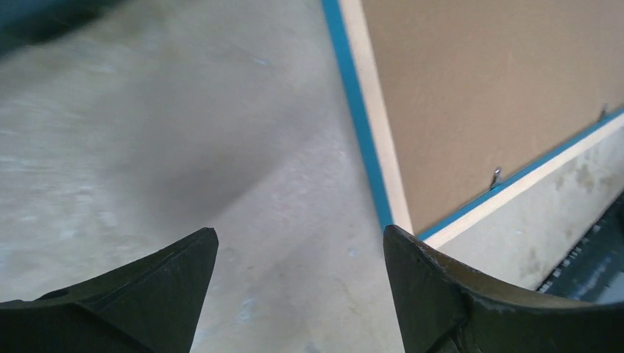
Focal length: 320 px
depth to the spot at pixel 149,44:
16 cm
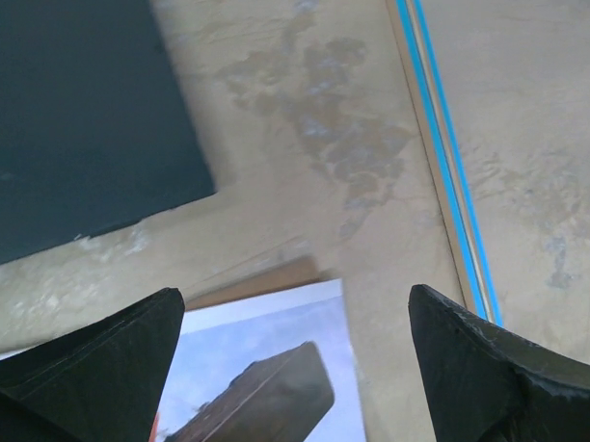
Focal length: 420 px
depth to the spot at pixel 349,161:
35 cm
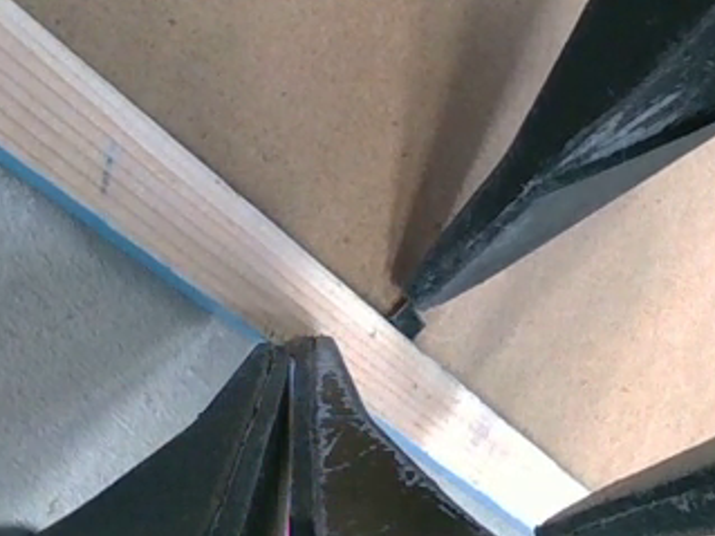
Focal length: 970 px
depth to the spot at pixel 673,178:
23 cm
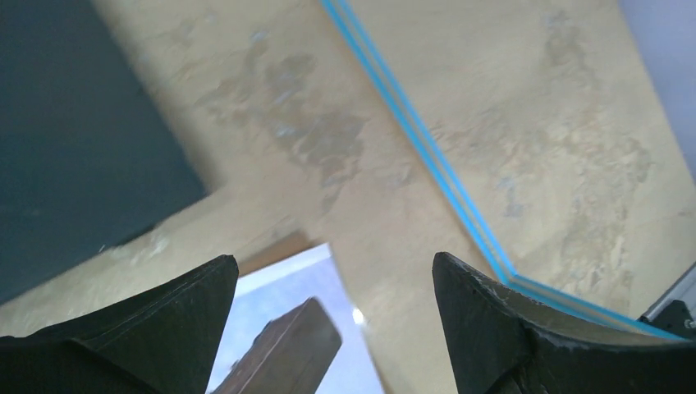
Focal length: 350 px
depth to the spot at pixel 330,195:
38 cm
